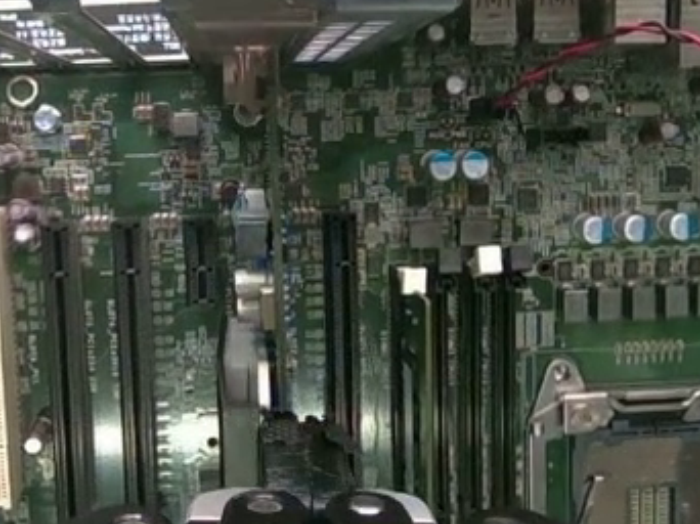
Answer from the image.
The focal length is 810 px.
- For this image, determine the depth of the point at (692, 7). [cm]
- approx. 21.7 cm
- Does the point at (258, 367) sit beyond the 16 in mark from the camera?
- no
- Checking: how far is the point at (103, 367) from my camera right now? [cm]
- approx. 23.7 cm
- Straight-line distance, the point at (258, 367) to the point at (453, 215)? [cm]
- approx. 9.1 cm
